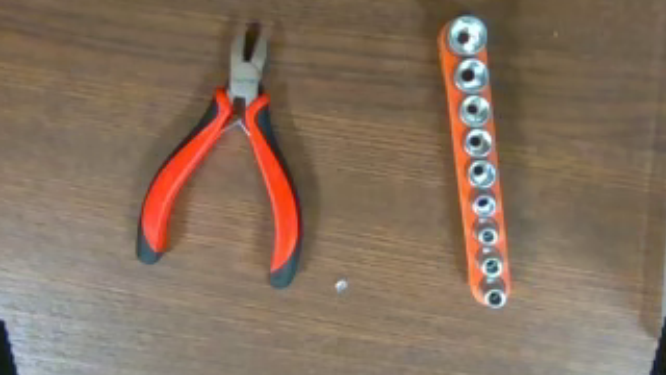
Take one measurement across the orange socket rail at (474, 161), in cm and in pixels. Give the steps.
Physical span ≈ 12.1 cm
Endpoints: (460, 18), (490, 308)
Span in pixels = √((490 − 460)² + (308 − 18)²) = 292 px
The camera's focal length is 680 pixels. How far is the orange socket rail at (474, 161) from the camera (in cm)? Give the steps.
Depth = focal length × physical span ÷ span in pixels = 680 × 12.1 ÷ 292 = 28.2 cm
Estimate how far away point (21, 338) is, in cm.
30.4
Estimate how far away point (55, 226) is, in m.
0.302
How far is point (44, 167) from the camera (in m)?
0.302
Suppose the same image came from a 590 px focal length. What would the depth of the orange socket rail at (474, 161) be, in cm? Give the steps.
Depth = focal length × physical span ÷ span in pixels = 590 × 12.1 ÷ 292 = 24.4 cm
